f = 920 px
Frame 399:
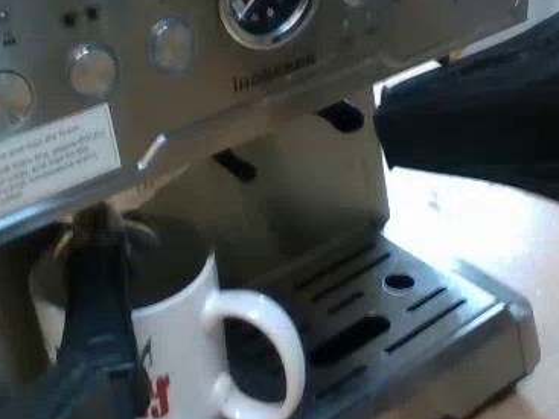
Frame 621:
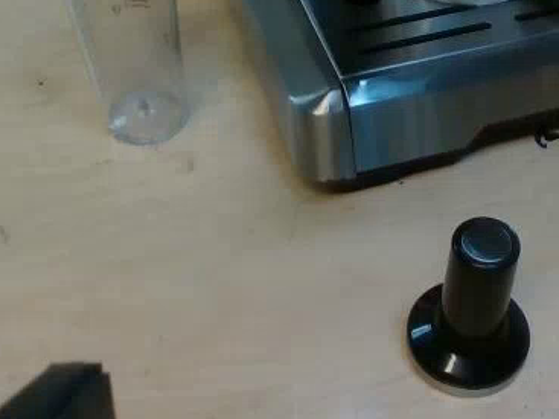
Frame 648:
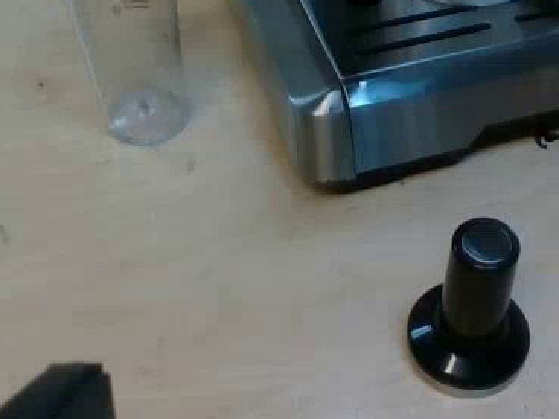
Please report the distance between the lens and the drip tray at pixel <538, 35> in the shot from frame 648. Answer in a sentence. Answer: The camera is separated from the drip tray at pixel <538, 35> in the shot from frame 648 by 41.4 centimetres.
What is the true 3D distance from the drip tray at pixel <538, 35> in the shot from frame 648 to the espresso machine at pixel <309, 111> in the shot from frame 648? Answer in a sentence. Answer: The drip tray at pixel <538, 35> in the shot from frame 648 and the espresso machine at pixel <309, 111> in the shot from frame 648 are 11.2 centimetres apart.
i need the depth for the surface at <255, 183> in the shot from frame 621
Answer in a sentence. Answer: Relative to the camera, the surface at <255, 183> in the shot from frame 621 sits at a depth of 43.6 centimetres.
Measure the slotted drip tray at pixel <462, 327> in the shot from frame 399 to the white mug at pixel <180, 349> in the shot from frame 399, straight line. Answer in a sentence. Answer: The estimated distance from the white mug at pixel <180, 349> in the shot from frame 399 to the slotted drip tray at pixel <462, 327> in the shot from frame 399 is 17.4 centimetres.
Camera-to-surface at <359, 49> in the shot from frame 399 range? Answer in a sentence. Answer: In camera coordinates, the surface at <359, 49> in the shot from frame 399 has a depth of 37.7 centimetres.
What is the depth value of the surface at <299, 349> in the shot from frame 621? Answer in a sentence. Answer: The range from the camera to the surface at <299, 349> in the shot from frame 621 is 37.7 centimetres.
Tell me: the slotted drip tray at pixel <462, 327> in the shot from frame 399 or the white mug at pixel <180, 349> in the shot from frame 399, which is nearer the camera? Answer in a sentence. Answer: The slotted drip tray at pixel <462, 327> in the shot from frame 399 and the white mug at pixel <180, 349> in the shot from frame 399 differ in depth, and the closer of them is the white mug.
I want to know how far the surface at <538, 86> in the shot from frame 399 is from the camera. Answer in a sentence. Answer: The surface at <538, 86> in the shot from frame 399 lies at roughly 22.8 centimetres from the camera.
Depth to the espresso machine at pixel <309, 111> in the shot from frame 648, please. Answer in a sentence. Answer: The z-distance from the camera to the espresso machine at pixel <309, 111> in the shot from frame 648 is 39.6 centimetres.
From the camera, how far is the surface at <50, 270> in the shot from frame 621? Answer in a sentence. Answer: Relative to the camera, the surface at <50, 270> in the shot from frame 621 sits at a depth of 40.8 centimetres.
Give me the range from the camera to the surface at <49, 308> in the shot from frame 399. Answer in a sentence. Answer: The camera is separated from the surface at <49, 308> in the shot from frame 399 by 39.5 centimetres.
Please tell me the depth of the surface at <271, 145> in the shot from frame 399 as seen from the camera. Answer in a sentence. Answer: The photo places the surface at <271, 145> in the shot from frame 399 at a depth of 51.3 centimetres.
